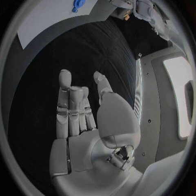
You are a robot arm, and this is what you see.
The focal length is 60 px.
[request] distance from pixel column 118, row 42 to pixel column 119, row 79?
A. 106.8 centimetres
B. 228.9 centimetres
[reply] A
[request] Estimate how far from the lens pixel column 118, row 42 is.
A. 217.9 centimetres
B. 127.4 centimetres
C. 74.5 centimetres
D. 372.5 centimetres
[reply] B
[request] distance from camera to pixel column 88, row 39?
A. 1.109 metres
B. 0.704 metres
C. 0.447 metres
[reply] B
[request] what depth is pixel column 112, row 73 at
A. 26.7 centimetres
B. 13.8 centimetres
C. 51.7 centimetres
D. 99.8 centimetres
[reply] D
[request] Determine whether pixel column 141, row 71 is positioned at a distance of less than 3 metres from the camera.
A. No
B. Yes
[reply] B
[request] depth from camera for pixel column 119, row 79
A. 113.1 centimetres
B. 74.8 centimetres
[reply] A
